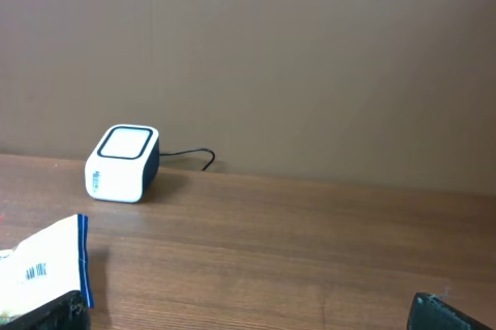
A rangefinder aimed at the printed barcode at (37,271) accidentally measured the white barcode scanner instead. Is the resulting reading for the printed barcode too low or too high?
too high
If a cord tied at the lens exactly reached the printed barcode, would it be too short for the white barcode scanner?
yes
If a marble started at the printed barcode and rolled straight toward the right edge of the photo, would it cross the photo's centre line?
yes
